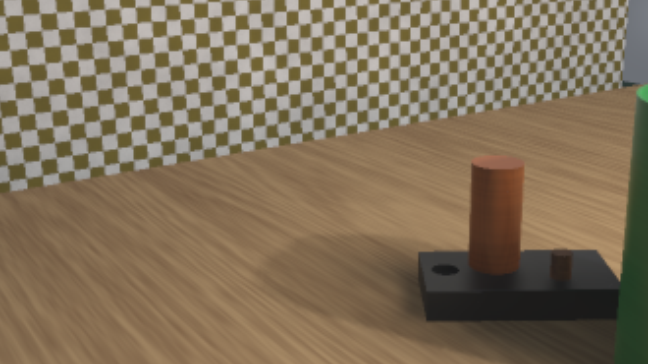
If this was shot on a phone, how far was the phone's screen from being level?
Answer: 73 degrees
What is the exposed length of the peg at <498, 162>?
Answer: 6.9 cm
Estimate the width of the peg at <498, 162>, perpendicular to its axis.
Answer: 3.3 cm
